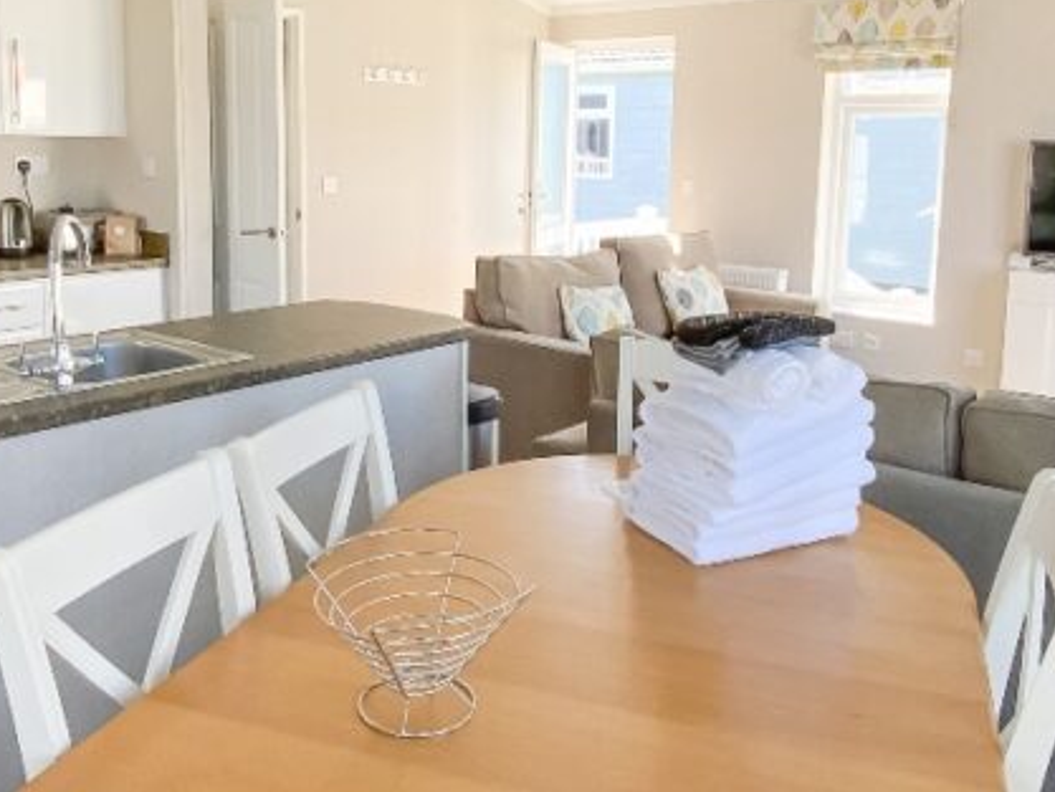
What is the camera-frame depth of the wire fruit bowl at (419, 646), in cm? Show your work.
Opposite edges: (313, 597), (525, 597)
Physical span across the line of sight ~ 22.8 cm
Span in the image = 525 - 313 = 212 px
Focal length ~ 1050 px
Depth = focal length * physical span / span in the image = 1050 * 22.8 / 212 = 112.9 cm
